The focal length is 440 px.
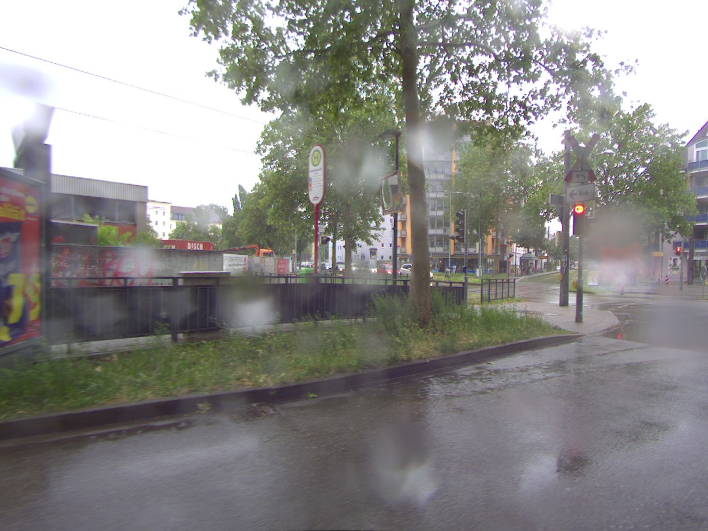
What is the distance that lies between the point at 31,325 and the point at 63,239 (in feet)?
36.6

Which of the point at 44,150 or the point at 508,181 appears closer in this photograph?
the point at 44,150

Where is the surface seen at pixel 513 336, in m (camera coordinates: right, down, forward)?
(2.96, 1.27, 8.16)

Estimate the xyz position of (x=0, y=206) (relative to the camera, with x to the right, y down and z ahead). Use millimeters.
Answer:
(-3738, -599, 4516)

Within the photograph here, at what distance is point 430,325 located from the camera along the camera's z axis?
814cm

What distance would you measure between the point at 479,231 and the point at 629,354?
168ft

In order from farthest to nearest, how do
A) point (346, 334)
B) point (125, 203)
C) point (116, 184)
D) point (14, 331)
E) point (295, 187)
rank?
point (295, 187) > point (125, 203) > point (116, 184) > point (346, 334) > point (14, 331)

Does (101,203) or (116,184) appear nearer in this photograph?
(116,184)

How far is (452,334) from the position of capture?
7.12m

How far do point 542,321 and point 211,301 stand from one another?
24.6ft

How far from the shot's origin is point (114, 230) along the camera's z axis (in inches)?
673

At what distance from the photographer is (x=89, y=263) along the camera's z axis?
15007mm

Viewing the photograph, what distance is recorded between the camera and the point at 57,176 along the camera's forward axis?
63.1 feet

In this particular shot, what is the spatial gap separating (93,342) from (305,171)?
4890 mm

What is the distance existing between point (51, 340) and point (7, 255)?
1434 mm

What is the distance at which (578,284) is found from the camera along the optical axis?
27.9m

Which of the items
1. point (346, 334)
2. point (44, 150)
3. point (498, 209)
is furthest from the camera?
point (498, 209)

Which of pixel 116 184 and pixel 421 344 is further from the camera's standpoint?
pixel 116 184

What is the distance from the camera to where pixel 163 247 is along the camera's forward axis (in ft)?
57.7

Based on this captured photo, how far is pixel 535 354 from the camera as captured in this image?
296 inches

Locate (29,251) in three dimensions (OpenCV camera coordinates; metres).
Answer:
(-3.86, -0.16, 5.08)

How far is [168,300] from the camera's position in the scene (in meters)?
6.64

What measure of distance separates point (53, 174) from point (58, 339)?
17167mm
